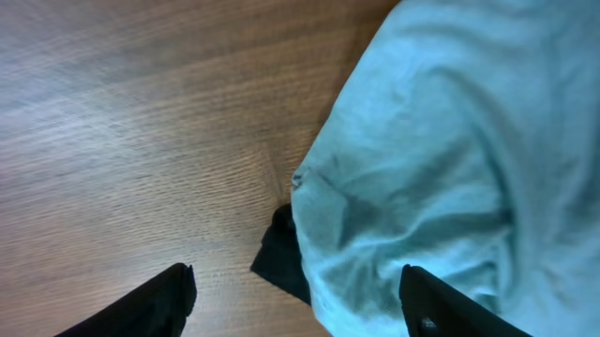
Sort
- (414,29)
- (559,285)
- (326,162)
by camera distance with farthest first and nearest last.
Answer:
(559,285), (326,162), (414,29)

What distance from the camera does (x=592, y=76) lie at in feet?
0.462

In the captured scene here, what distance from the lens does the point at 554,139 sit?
151 mm

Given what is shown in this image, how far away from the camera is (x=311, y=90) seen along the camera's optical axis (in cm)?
15.0

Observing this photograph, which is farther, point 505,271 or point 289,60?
point 505,271

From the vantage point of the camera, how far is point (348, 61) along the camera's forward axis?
0.477ft

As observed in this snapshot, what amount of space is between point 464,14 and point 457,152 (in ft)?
0.207

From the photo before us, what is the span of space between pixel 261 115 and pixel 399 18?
0.076 metres

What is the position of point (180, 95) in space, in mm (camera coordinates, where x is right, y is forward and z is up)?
(-58, 151, 36)

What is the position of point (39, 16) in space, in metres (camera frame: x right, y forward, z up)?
(-0.119, 0.140, 0.070)

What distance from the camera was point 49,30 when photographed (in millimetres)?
142

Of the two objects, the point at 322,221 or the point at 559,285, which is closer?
the point at 322,221

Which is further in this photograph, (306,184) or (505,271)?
(505,271)

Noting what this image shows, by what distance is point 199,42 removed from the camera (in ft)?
0.469

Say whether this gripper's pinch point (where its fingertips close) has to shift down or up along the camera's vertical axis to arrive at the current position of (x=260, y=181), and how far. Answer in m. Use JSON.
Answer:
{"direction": "up", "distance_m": 0.027}

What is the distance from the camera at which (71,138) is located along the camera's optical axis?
0.519 ft

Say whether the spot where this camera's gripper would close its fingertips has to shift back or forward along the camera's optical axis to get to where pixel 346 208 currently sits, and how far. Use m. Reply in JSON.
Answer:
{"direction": "forward", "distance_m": 0.061}

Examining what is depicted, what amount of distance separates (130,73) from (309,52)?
0.088m

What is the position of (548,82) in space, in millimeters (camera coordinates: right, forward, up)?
(119, 142, 40)

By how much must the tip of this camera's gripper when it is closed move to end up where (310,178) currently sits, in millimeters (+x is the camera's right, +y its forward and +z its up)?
(7, 52, 30)

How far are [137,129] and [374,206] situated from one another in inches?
5.11

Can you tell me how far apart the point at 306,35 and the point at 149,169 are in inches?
4.22

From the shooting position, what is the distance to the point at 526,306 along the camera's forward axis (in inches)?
7.05

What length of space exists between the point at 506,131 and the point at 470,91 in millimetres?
30

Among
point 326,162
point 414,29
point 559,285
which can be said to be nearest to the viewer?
point 414,29

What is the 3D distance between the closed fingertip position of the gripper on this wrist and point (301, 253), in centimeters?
5.5

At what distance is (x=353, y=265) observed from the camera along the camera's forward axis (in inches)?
6.08
